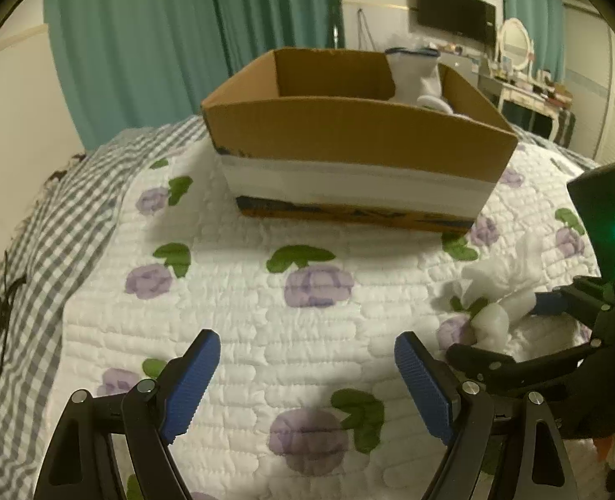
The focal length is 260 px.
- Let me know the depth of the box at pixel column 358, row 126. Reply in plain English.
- The distance between the lens and the box at pixel column 358, row 126 is 0.139 metres.
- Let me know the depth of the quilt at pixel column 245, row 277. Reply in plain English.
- The distance between the lens and the quilt at pixel column 245, row 277 is 0.189 metres.
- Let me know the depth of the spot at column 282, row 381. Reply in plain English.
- The distance between the lens and the spot at column 282, row 381 is 0.138 metres.
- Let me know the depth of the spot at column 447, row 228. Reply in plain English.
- The distance between the lens and the spot at column 447, row 228 is 0.202 metres.
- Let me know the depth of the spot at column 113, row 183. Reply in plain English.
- The distance between the lens and the spot at column 113, row 183 is 0.263 metres.
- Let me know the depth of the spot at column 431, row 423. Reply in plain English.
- The distance between the lens and the spot at column 431, row 423 is 0.067 metres.
